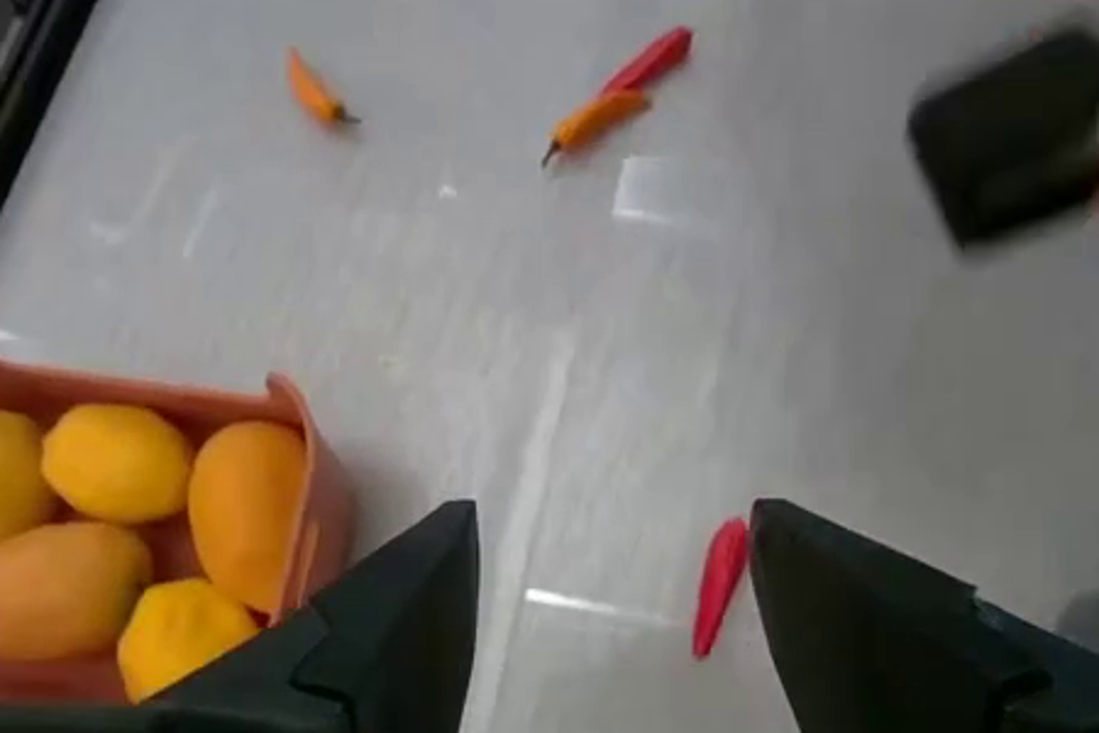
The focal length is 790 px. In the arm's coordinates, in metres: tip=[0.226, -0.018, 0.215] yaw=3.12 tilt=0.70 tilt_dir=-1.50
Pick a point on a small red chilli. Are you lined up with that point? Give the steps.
Small red chilli: pixel (721, 582)
Where the gripper would land if it went straight down: (615, 644)
Error right in the picture ≈ 0.043 m
Error up in the picture ≈ 0.022 m
Picture right, in the arm's axes = (cos(yaw), sin(yaw)) = (cos(3.12), sin(3.12)) = (-1.000, 0.022)
Picture up, in the arm's axes = (-sin(yaw), cos(yaw)) = (-0.022, -1.000)
Move = error right × picture right + error up × picture up = 0.043 × (-1.000, 0.022) + 0.022 × (-0.022, -1.000) = (-0.043, -0.021) m
Target = tip + move = (0.226, -0.018) + (-0.043, -0.021) = (0.183, -0.039) m
Distance to move = √((-0.043)² + (-0.021)²) = 0.048 m
Lined up (within 0.02 m)? 0.048 ≥ 0.02, so no
